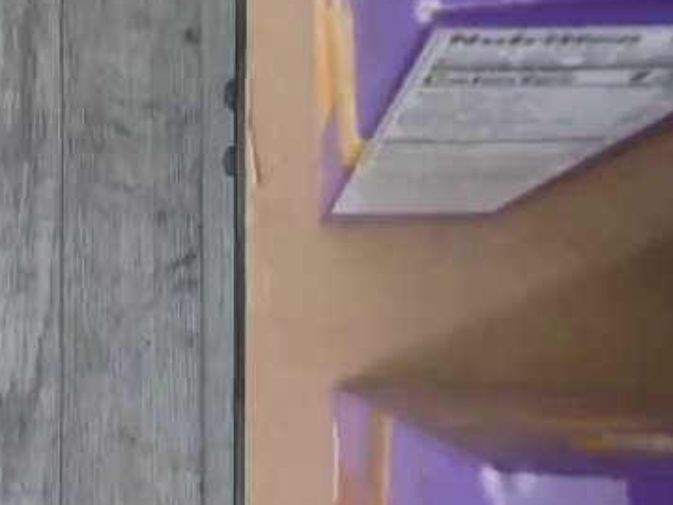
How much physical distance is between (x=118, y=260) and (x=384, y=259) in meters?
0.107

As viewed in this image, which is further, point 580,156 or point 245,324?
point 245,324

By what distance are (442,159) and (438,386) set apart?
11.4cm

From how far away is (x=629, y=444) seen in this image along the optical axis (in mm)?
132

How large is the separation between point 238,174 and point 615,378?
119 millimetres

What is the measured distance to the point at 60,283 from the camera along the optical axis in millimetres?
373

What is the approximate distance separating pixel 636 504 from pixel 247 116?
0.733 ft

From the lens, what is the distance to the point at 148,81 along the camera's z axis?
1.251 ft

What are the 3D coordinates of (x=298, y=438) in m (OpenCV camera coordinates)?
(-0.010, 0.051, 0.308)

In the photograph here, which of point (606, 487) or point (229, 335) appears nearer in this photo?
point (606, 487)

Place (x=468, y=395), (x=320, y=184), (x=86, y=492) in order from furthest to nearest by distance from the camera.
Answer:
(x=86, y=492), (x=320, y=184), (x=468, y=395)

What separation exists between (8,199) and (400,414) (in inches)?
8.87

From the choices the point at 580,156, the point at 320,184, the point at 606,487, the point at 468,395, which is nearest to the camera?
the point at 606,487

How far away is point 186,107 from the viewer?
38.1 cm

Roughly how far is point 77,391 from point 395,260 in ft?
0.412

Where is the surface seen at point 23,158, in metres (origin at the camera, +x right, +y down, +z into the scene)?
(-0.106, -0.032, 0.376)

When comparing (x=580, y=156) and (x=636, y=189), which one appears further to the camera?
(x=636, y=189)

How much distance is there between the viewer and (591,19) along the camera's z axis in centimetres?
11.7

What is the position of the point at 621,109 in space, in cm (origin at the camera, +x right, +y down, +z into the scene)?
(4.0, -2.0, 16.2)

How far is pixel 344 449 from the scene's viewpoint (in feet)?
0.836

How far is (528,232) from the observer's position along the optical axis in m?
0.316

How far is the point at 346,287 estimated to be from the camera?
1.023ft

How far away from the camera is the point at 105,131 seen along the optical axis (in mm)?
379
